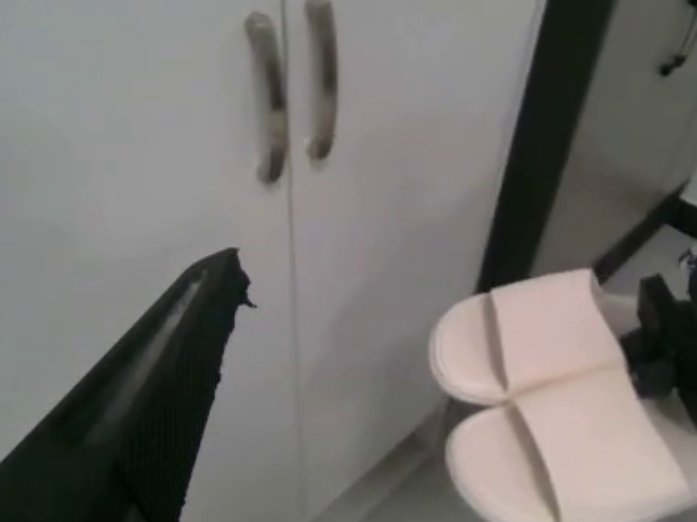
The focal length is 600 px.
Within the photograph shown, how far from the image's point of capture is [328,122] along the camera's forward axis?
10.88 inches

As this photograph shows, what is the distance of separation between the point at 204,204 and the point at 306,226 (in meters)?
0.061

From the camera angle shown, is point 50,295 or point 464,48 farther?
point 464,48

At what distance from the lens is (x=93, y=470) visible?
7.7cm

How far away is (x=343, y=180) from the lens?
29.8 cm

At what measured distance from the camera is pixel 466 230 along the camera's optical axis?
1.360 ft

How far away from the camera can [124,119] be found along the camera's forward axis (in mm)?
209

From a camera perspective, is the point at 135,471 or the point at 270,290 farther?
the point at 270,290

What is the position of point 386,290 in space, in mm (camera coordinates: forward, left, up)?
(364, -24, -18)

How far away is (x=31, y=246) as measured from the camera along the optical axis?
0.197 m

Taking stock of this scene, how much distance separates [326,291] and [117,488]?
24.2cm

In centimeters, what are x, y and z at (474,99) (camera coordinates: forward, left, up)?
(36.5, -7.8, 10.0)

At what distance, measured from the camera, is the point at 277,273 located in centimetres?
28.8

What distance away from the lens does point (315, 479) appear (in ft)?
1.301

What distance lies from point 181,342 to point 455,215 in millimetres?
314

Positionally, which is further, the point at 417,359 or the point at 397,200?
the point at 417,359

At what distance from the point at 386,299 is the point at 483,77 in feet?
0.493
